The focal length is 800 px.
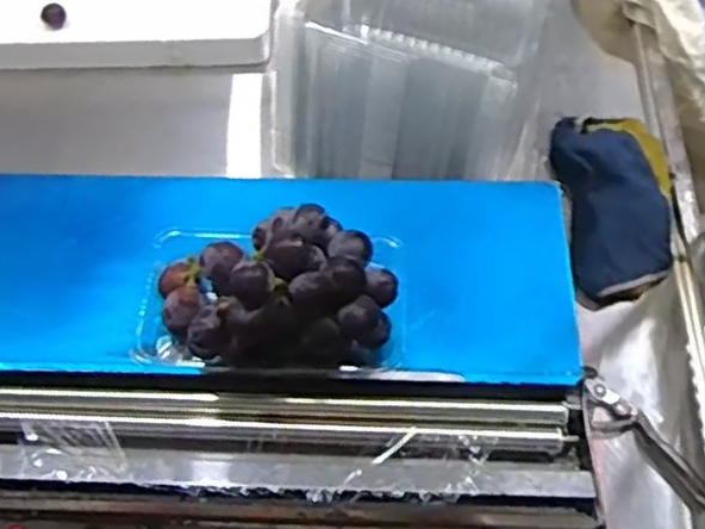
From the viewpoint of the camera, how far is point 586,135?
85.5cm

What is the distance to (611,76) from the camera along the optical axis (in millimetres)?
932

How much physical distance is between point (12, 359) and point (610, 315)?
0.535m

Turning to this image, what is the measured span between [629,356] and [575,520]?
284 millimetres

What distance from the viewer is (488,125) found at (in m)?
0.648

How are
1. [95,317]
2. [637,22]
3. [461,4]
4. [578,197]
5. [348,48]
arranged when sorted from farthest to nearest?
[637,22] → [578,197] → [461,4] → [348,48] → [95,317]

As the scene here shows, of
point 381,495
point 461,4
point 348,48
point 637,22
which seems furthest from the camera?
point 637,22

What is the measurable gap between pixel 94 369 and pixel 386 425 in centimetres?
20.6

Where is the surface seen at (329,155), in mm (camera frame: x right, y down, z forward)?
(-21, -99, 728)

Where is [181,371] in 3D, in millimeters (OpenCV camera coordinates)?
(-120, 75, 556)

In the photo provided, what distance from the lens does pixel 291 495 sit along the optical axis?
1.676 feet

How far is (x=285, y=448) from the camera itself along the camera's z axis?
0.540 meters

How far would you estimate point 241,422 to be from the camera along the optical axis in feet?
1.799

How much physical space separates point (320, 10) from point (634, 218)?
36.2cm

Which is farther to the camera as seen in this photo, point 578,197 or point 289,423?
point 578,197

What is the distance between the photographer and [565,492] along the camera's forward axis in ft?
1.663

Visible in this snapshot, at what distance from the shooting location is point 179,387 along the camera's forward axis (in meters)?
0.556

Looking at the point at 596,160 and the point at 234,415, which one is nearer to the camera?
the point at 234,415

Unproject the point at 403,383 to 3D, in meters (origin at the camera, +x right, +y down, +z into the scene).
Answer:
(0.034, 0.080, 0.541)

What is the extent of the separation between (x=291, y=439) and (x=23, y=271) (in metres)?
0.253

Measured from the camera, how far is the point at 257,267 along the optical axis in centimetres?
48.0

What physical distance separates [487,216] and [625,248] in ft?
0.748

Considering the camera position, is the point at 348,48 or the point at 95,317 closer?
the point at 95,317
